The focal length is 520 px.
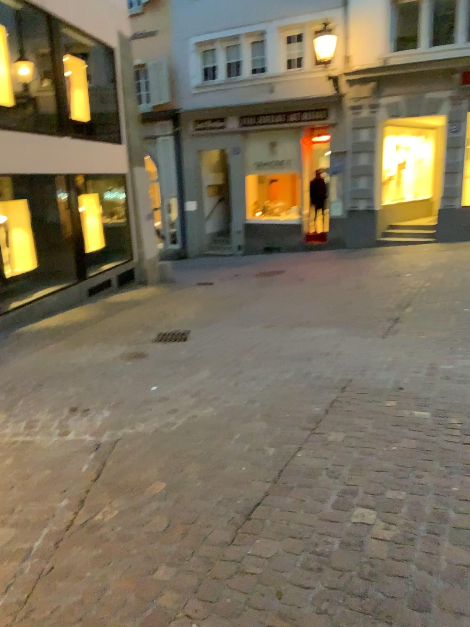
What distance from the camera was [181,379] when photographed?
4363 millimetres

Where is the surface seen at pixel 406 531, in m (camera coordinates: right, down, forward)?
(0.68, 0.89, 2.06)

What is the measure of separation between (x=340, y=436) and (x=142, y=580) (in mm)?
1414

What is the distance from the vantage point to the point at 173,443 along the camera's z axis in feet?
10.3

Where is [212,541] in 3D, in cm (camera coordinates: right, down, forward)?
(-9, 97, 216)

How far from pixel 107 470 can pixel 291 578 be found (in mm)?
1345

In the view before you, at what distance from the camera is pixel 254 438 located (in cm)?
310

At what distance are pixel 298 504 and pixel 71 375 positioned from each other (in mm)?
2919

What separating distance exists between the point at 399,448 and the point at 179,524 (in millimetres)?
1218

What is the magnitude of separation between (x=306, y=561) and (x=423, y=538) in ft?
1.51

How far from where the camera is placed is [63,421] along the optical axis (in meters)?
3.62

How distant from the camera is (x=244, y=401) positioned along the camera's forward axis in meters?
3.72

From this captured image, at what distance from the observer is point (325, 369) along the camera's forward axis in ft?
13.7

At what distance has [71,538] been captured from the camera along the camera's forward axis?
90.3 inches

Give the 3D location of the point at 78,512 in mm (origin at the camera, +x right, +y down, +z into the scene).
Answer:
(-745, 982, 2494)

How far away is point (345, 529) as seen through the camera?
2.12 meters

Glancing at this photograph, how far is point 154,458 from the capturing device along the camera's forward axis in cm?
298
